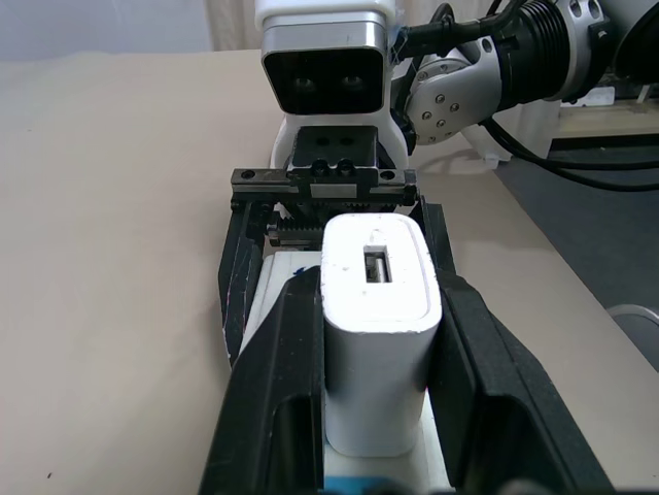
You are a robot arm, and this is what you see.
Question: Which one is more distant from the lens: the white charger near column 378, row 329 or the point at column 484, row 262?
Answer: the point at column 484, row 262

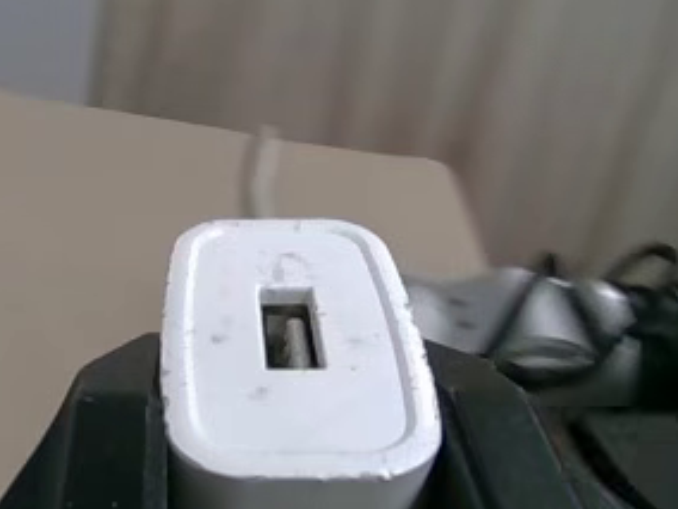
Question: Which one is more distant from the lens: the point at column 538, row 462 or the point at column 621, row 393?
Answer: the point at column 621, row 393

